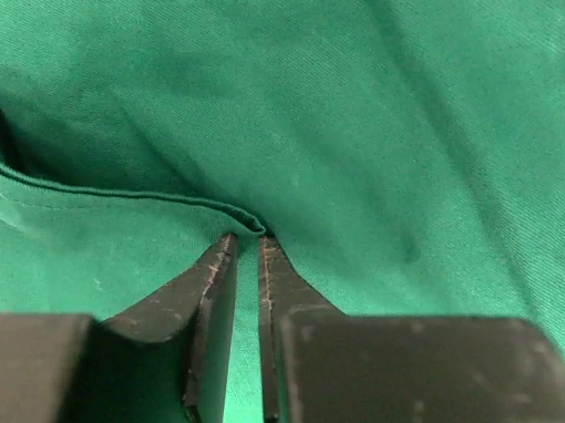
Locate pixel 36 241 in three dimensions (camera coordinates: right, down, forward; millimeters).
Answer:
(-93, 12, 159)

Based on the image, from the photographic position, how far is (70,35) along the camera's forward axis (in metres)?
0.12

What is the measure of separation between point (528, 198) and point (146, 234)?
11.7cm

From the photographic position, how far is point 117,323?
7.5 centimetres

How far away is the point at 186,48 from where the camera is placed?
0.12 meters

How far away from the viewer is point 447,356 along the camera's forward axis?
1.31 inches

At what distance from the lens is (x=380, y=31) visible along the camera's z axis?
0.11m

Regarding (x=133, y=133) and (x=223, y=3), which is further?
(x=133, y=133)

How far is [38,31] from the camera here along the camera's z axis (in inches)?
4.90

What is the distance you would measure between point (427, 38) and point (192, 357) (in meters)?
0.09

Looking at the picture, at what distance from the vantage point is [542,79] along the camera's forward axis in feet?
0.35

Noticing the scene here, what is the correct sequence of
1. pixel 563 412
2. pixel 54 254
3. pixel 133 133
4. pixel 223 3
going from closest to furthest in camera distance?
pixel 563 412
pixel 223 3
pixel 133 133
pixel 54 254

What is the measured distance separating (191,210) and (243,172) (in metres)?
0.02

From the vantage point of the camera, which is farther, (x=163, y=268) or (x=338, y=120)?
(x=163, y=268)

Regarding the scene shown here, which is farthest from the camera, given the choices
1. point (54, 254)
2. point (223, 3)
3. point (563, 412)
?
point (54, 254)

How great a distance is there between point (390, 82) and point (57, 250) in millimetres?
131

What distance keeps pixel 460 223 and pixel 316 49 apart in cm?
6.3

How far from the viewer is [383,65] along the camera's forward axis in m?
0.12

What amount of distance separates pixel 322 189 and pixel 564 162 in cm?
6.3

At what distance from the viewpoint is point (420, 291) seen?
0.459 ft

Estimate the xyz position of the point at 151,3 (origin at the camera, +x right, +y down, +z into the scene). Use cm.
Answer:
(-3.7, -5.8, 11.8)

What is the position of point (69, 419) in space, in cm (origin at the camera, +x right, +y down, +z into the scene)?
(-2.0, 1.9, 4.0)

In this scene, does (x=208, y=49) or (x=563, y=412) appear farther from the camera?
(x=208, y=49)
